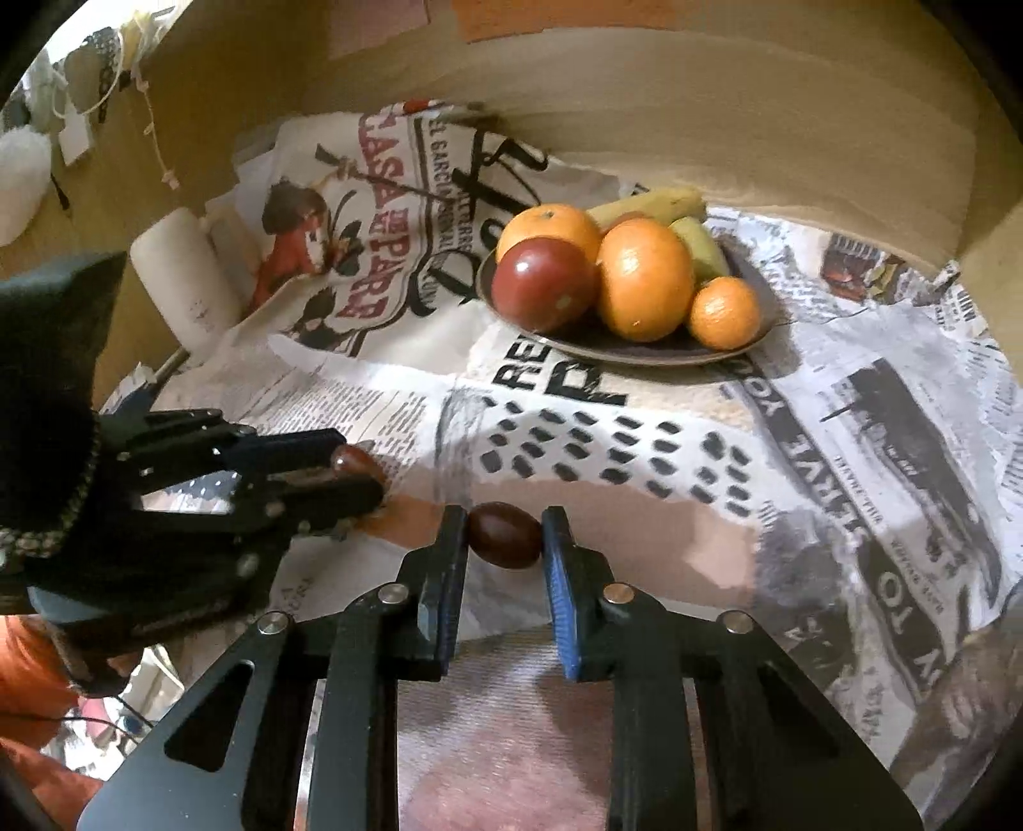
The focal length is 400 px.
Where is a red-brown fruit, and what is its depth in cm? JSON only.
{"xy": [545, 281], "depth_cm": 16.5}
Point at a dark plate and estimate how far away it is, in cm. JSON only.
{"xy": [587, 339], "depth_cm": 18.6}
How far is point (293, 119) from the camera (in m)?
0.269
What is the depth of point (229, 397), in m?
0.219
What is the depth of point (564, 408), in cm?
18.7
